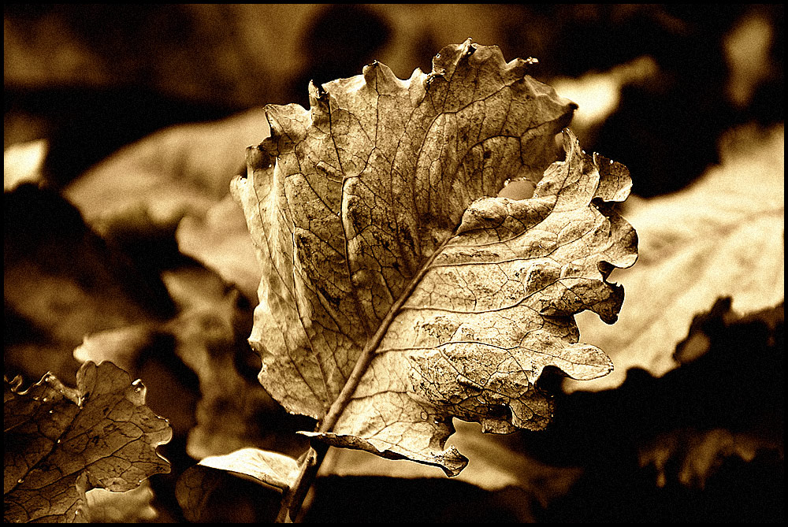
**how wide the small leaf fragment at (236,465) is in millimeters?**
16

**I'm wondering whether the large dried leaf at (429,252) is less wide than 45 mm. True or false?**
false

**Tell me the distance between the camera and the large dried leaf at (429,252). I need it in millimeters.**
251

